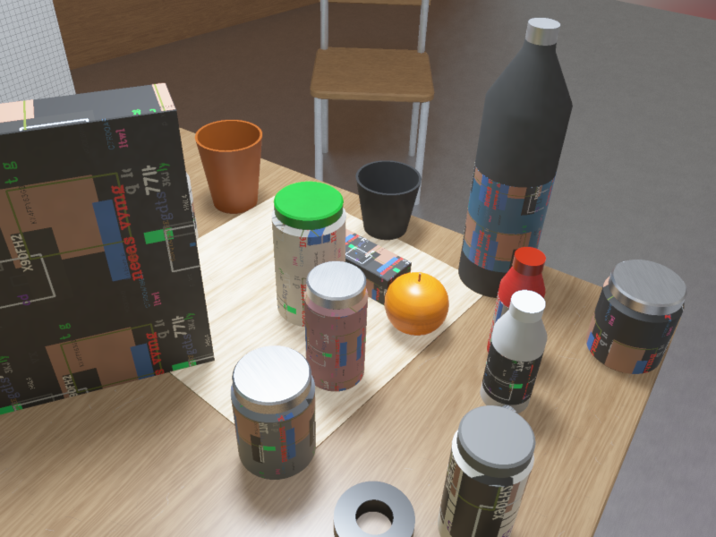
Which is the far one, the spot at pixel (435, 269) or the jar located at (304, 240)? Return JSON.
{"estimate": "spot at pixel (435, 269)"}
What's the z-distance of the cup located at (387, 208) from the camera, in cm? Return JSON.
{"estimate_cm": 84.6}
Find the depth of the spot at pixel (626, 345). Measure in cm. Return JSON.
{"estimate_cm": 69.1}
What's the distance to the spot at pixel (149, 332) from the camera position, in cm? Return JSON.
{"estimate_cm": 65.8}
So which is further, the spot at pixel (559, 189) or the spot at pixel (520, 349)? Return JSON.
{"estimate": "spot at pixel (559, 189)"}
